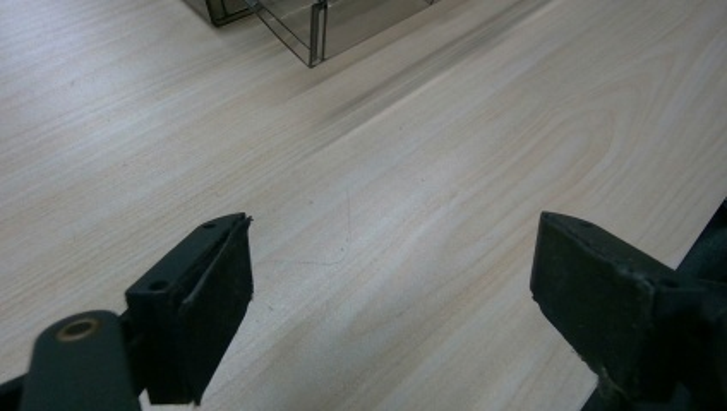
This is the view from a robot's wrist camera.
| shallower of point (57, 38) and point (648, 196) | Point (648, 196). |
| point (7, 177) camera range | 15.2 centimetres. |
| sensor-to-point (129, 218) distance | 14.5 centimetres. |
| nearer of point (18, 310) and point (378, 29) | Point (18, 310). |
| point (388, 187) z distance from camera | 15.9 centimetres. |
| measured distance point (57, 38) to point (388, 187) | 19.8 centimetres. |
